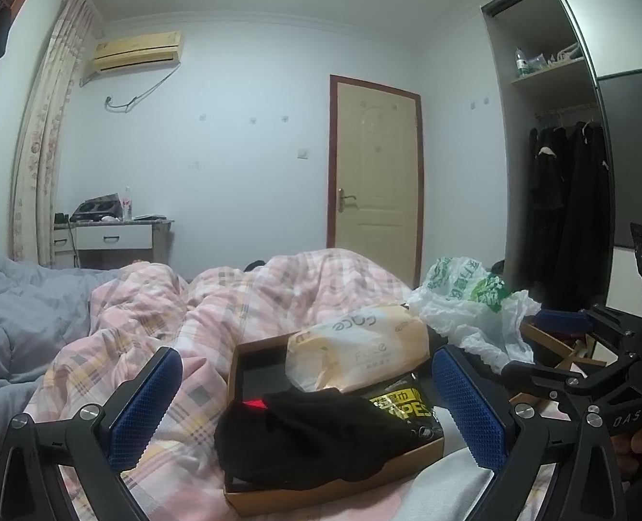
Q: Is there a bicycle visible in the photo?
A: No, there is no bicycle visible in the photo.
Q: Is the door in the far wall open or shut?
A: The door in the far wall is shut.
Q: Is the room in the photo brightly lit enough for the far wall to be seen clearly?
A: Yes, the room is lit well enough for the far wall to be seen clearly.
Q: Measured from the camera, is the surface at x=216, y=176 farther than the cardboard box at x=331, y=487?
A: Yes
Q: What margin of depth does the surface at x=429, y=175 have over the surface at x=222, y=354? Answer in a sentence.
A: Relative to the surface at x=222, y=354, the surface at x=429, y=175 is further back by 7.2ft.
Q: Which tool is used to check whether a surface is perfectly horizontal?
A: A spirit level
Q: Between the surface at x=113, y=219 and the surface at x=431, y=451, which is nearer the lens? Answer in a sentence.
A: For the surface at x=431, y=451 versus the surface at x=113, y=219, closer to the camera is the surface at x=431, y=451.
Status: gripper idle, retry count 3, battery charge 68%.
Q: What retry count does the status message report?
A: The status message reports a retry count of 3.
